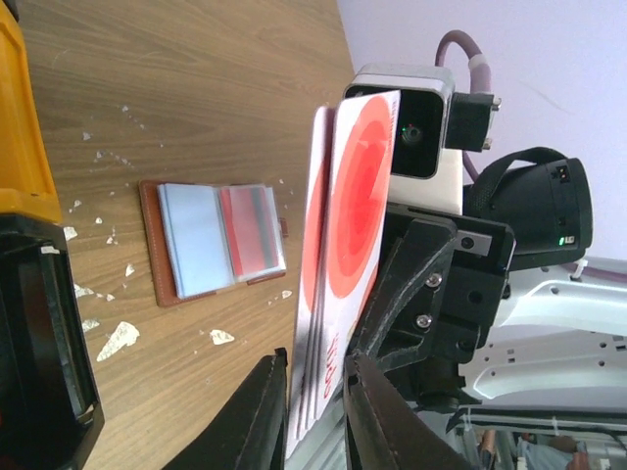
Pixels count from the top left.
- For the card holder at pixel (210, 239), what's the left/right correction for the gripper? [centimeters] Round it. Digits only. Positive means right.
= -9
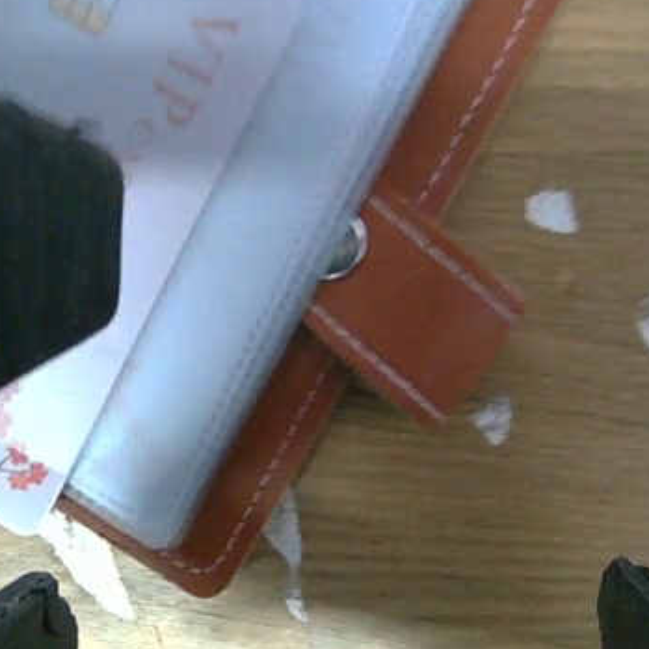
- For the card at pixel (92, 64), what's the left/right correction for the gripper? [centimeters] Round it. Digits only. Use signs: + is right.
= -3
